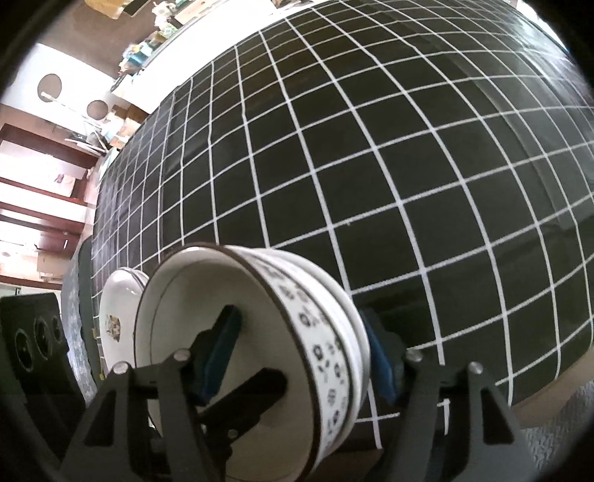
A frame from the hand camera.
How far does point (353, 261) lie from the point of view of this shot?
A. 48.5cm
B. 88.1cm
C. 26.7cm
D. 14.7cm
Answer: D. 14.7cm
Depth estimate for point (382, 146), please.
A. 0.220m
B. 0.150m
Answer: B. 0.150m
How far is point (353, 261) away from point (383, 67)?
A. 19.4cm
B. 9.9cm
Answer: A. 19.4cm
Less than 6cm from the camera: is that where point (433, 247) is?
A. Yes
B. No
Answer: B. No
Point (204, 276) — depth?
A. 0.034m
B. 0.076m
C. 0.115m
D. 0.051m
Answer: C. 0.115m
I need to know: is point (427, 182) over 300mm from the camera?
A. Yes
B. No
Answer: B. No
